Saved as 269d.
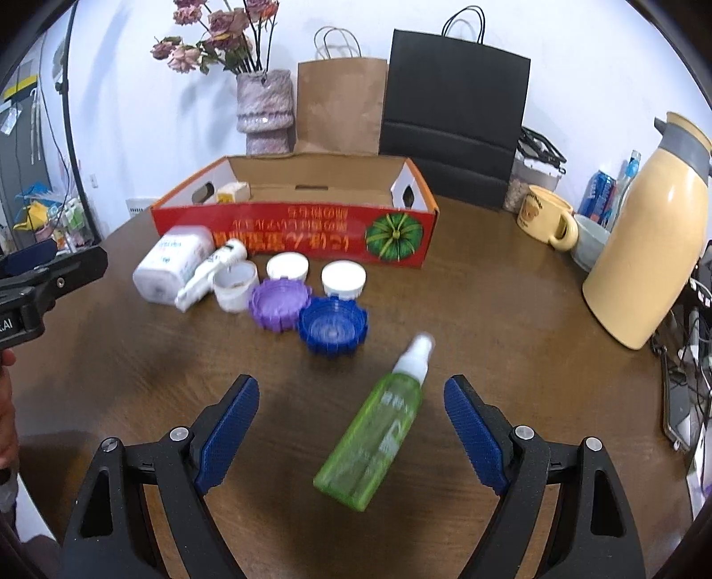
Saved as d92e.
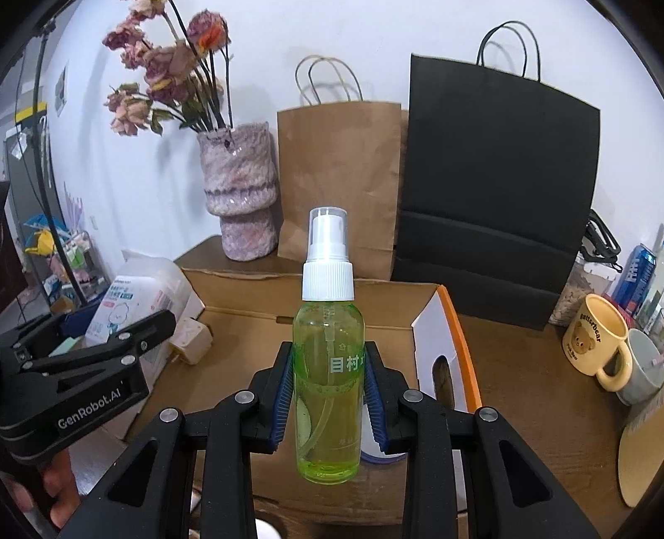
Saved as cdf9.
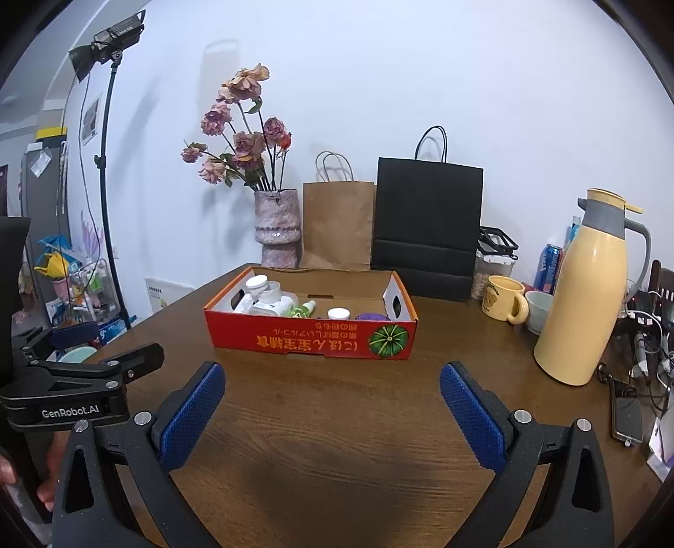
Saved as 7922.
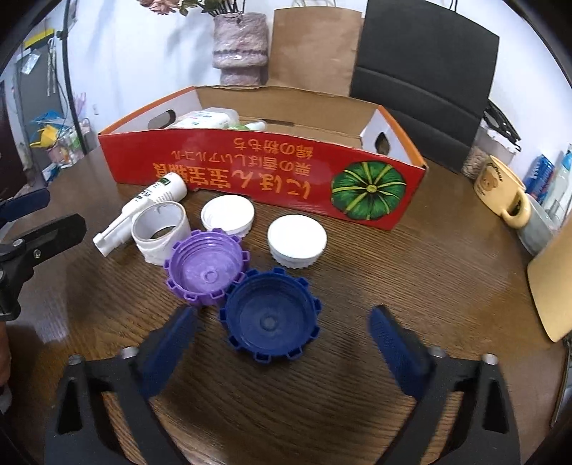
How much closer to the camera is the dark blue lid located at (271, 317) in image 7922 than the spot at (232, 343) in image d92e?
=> 15.4 centimeters
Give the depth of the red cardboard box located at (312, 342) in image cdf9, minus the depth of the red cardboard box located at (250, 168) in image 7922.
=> 20.8 centimeters
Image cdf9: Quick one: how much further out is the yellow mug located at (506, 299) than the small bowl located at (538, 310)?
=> 6.8 centimeters
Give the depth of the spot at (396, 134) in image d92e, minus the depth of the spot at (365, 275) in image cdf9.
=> -26.1 centimeters
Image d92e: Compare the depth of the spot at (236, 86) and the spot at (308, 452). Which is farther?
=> the spot at (236, 86)
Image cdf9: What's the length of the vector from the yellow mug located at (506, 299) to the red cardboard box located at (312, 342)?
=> 41.7 centimeters
